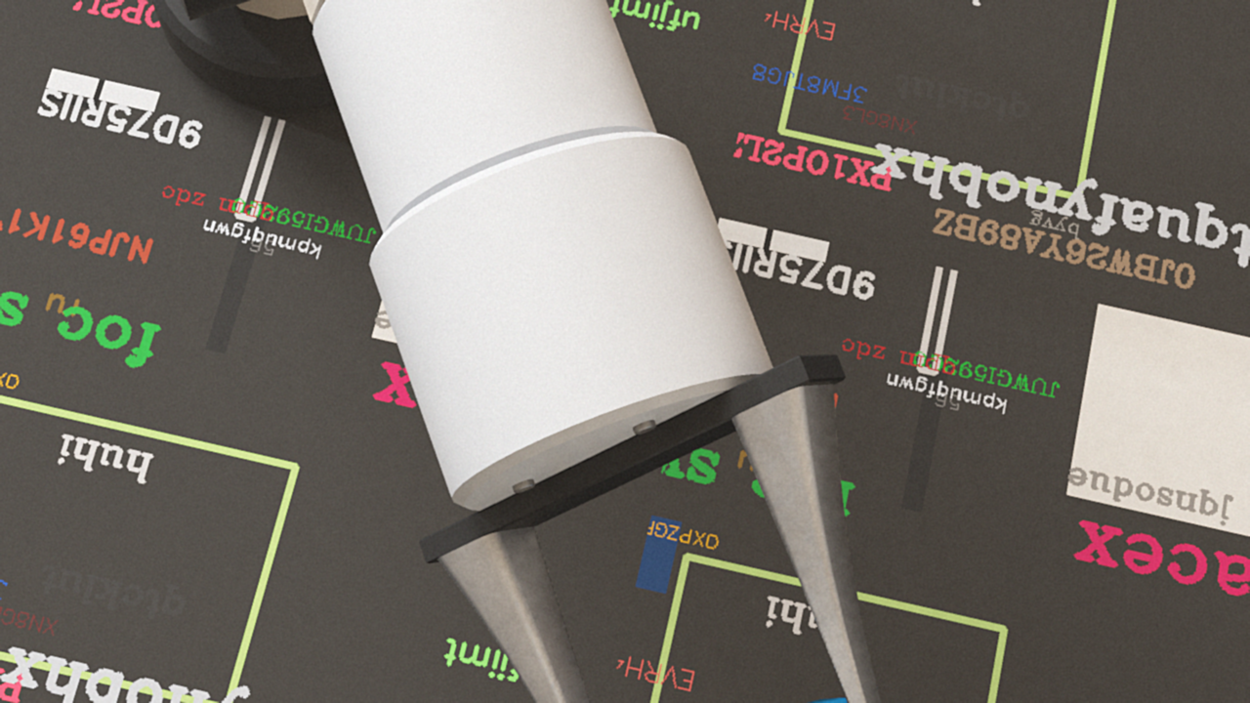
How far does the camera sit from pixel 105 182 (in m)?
0.85

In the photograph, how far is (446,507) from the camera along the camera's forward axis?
0.82m

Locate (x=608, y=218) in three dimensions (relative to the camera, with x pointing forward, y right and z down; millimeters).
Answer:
(466, -3, -28)

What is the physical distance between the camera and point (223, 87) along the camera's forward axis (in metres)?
0.86

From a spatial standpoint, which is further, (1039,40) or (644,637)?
(1039,40)

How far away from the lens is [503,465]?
1.521 ft

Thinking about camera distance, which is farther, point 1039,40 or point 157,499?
point 1039,40

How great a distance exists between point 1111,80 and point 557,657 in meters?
0.47

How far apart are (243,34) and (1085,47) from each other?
332mm

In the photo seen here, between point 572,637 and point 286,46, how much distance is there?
0.807 feet

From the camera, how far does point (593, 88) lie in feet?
1.58

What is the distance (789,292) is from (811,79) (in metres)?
0.09

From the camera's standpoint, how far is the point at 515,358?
46.0cm

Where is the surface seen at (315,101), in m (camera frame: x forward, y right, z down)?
(0.860, -0.119, -0.097)

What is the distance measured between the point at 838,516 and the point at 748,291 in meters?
0.39

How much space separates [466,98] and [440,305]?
45 millimetres

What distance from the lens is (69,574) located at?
80.7 centimetres

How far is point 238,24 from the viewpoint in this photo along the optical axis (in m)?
0.84

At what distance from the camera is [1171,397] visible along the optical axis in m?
0.84

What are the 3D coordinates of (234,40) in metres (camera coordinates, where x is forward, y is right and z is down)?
(0.838, -0.147, -0.117)
